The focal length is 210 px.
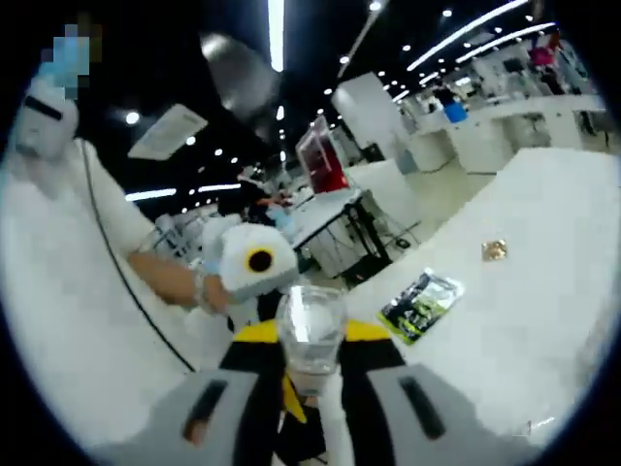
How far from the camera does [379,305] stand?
40.1 cm

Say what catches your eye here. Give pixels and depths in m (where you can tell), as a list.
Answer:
- clear cap [310, 326]
- packet [422, 303]: 0.333 m

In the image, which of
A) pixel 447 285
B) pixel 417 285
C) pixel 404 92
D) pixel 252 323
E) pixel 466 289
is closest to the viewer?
pixel 252 323

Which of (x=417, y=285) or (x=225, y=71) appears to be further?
(x=225, y=71)

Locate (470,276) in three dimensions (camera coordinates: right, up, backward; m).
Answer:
(0.314, -0.090, -0.306)

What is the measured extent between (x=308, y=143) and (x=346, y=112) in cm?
448.1

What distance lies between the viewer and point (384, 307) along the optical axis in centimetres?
38.5

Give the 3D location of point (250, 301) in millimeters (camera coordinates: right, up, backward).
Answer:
(-61, -70, -188)

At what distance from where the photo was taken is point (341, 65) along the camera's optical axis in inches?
120.67

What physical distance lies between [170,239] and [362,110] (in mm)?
5661

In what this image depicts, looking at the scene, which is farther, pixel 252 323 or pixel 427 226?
pixel 427 226

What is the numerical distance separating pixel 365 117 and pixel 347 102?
22.49 inches

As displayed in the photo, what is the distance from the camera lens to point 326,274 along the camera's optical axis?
2.077 metres

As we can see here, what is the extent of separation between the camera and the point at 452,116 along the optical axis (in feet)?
6.381

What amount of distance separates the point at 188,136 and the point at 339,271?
106.99 inches

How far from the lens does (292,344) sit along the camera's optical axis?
0.275 feet

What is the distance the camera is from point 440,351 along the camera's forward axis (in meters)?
0.225

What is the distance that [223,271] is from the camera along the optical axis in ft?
0.568
